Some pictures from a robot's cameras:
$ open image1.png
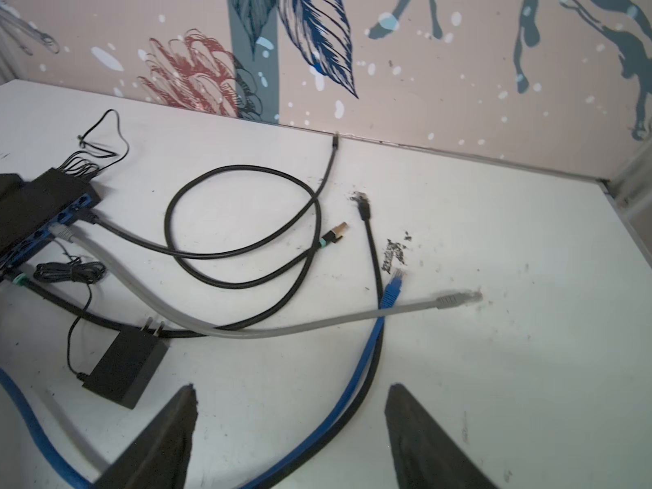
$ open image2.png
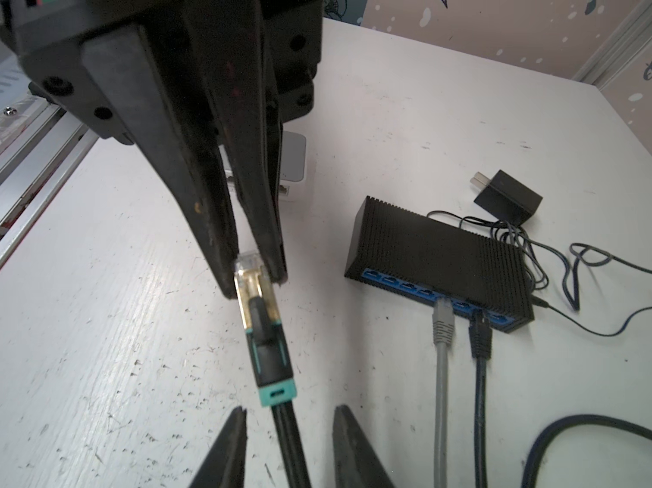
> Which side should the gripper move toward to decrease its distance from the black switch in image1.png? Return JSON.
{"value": "left"}
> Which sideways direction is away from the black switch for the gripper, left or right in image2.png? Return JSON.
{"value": "left"}
